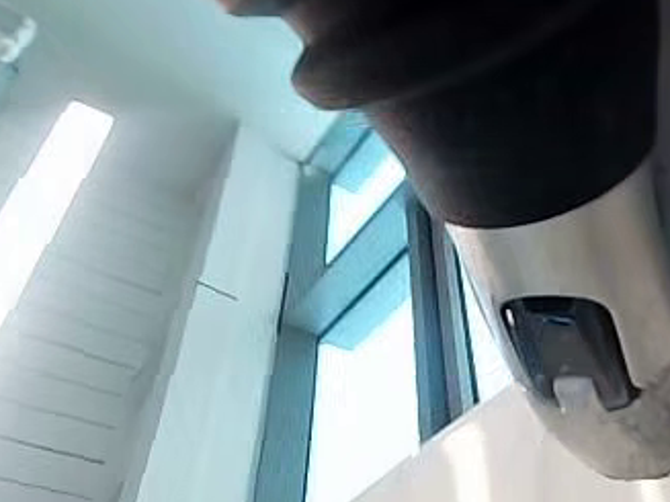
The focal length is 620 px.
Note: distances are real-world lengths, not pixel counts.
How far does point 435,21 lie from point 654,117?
0.028 metres

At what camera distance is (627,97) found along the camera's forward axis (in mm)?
59

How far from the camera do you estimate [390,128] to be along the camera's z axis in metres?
0.067

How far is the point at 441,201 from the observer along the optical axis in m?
0.069

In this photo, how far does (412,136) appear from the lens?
6.5 cm

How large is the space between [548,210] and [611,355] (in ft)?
0.067

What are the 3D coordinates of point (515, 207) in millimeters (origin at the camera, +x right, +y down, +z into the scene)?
(19, -5, 65)

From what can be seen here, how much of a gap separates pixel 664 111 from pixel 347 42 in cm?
3.7

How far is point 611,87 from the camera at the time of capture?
0.058m

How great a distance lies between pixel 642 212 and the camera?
0.217 feet

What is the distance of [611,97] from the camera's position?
58 mm

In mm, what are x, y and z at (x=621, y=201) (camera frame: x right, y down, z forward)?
(31, -5, 64)

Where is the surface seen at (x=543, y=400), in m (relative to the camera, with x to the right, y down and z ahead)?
(0.027, 0.019, 0.078)

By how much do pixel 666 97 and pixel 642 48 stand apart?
12 millimetres

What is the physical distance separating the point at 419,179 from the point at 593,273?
22 millimetres

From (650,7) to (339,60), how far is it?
0.101ft

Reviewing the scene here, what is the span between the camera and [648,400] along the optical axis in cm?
7.4

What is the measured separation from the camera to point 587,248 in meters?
0.066
